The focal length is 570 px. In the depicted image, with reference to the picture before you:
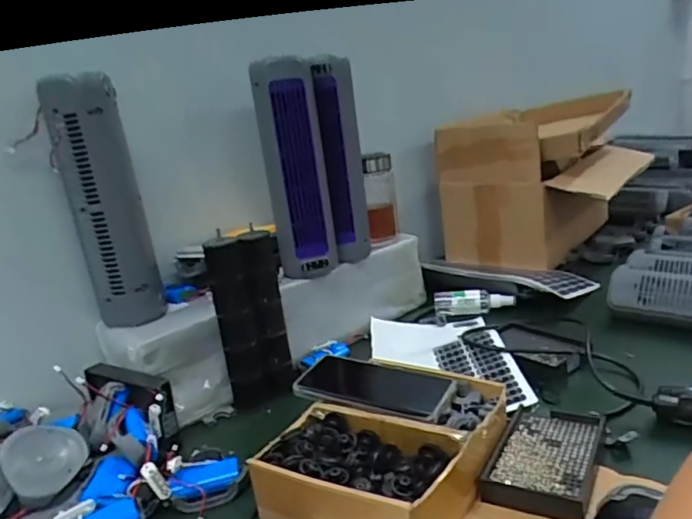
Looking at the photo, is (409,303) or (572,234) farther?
(572,234)

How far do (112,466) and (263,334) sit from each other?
21.9 centimetres

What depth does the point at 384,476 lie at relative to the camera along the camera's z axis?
0.516m

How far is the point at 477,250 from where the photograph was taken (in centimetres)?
127.5

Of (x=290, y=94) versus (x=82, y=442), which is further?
(x=290, y=94)

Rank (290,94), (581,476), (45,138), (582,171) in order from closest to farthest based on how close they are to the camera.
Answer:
(581,476)
(45,138)
(290,94)
(582,171)

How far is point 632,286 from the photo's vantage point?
0.832 metres

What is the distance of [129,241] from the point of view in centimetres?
70.2

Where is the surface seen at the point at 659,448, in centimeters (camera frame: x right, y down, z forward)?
(31.3, 18.8, 55.1)

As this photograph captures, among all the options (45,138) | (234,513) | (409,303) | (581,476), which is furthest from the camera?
(409,303)

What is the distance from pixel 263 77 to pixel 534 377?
52.5cm

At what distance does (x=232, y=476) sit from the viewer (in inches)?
22.41

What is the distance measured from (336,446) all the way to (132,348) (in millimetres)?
284

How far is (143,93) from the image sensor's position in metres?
0.873

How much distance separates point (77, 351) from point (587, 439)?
632 mm

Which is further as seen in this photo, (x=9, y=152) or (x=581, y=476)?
(x=9, y=152)

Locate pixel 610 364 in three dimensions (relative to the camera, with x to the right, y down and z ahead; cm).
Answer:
(33.5, 13.3, 70.2)

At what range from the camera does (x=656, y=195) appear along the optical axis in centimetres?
145.5

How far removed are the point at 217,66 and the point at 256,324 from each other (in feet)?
1.146

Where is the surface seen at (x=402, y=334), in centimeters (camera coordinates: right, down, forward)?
(9.1, 12.0, 90.0)

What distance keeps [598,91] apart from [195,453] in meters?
1.652

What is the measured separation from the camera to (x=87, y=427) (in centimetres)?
63.8

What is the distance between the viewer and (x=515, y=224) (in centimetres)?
120.7
